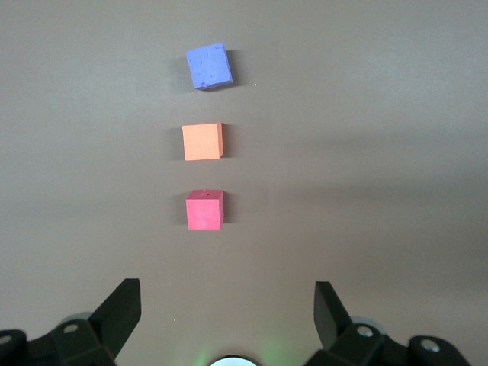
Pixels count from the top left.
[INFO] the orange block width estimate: 64 millimeters.
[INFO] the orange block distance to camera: 495 millimeters.
